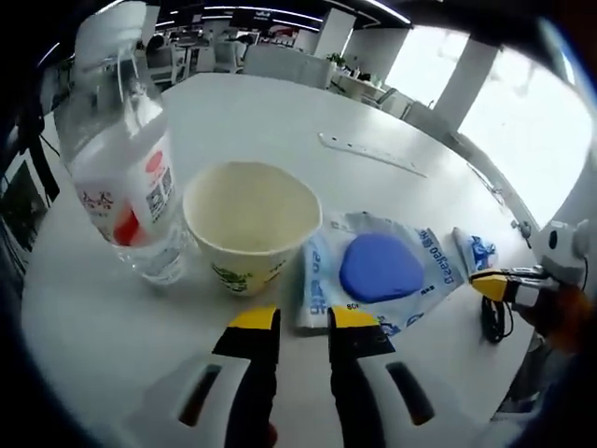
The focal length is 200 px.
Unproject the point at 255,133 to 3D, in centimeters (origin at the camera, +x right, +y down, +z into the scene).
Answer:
(-8.6, -15.4, 30.9)

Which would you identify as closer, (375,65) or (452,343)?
(452,343)

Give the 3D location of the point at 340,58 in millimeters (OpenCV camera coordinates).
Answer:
(634, -2866, 2493)

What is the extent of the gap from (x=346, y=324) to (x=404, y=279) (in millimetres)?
120

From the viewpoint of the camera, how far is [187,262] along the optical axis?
144 mm

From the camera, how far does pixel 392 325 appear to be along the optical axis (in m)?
0.154

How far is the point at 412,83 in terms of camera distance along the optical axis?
2.662 metres

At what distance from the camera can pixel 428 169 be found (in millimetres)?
485

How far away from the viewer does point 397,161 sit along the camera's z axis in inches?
16.65

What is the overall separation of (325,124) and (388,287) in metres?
0.396

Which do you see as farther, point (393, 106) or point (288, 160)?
point (393, 106)

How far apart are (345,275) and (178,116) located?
421mm

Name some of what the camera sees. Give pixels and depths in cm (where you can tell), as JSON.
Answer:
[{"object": "long white power strip", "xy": [372, 154], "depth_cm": 38.9}, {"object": "smaller blue packet", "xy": [478, 252]}, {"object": "clear water bottle", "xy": [121, 177]}, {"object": "empty paper cup", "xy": [252, 224], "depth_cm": 14.4}]

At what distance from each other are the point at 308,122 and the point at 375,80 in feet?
11.994

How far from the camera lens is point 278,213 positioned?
0.426 ft

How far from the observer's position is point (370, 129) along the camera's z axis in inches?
20.88

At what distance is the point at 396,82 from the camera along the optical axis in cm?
305.7

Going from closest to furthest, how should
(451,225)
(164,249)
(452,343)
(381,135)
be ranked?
(164,249) < (452,343) < (451,225) < (381,135)
